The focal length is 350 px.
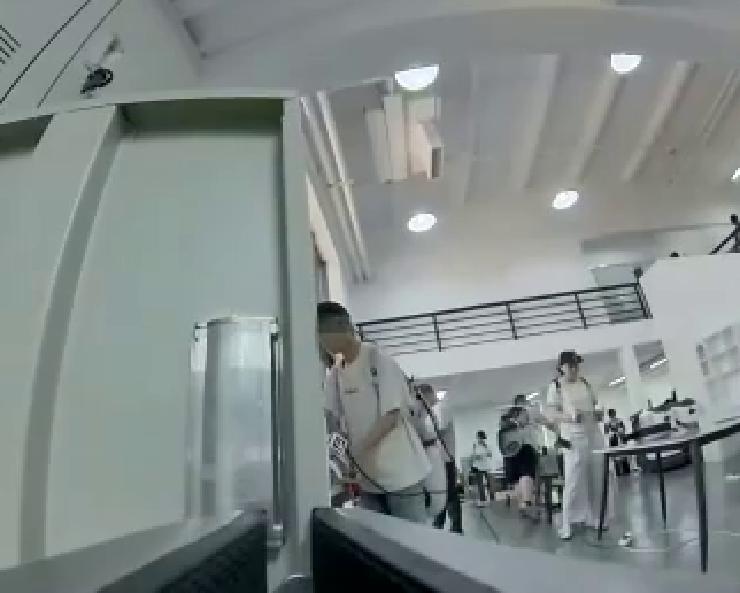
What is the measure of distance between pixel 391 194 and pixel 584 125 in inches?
119.67

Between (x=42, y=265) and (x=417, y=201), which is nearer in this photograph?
(x=42, y=265)

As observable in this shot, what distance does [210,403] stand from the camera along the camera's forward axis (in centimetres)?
11.4

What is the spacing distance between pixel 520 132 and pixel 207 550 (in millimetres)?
5803

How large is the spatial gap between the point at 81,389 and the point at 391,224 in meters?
6.276

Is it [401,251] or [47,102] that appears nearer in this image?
[47,102]

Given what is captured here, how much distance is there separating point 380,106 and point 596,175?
156.41 inches

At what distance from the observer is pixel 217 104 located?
175 mm

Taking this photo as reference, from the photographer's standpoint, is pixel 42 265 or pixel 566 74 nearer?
pixel 42 265

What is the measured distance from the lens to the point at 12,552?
6.6 centimetres

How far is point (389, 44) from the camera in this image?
1278 millimetres

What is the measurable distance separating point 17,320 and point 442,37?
1.627 meters

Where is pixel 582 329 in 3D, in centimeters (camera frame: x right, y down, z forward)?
(378.9, 50.4, 593.7)

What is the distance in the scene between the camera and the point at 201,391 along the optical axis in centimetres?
11.5

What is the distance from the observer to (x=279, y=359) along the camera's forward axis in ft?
0.411

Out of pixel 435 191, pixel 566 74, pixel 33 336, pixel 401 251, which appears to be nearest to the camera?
pixel 33 336

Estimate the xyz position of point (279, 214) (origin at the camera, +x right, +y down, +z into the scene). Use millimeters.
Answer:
(-40, -38, 154)

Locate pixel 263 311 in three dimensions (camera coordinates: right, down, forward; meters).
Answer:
(-0.043, 0.006, 0.135)

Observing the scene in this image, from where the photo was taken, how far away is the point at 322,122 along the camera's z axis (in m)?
4.185

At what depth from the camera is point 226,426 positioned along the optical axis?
0.369 feet

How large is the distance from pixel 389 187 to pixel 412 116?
1.195 meters

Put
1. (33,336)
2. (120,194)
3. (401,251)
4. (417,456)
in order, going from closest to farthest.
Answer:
(33,336), (120,194), (417,456), (401,251)

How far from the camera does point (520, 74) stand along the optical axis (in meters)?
4.066
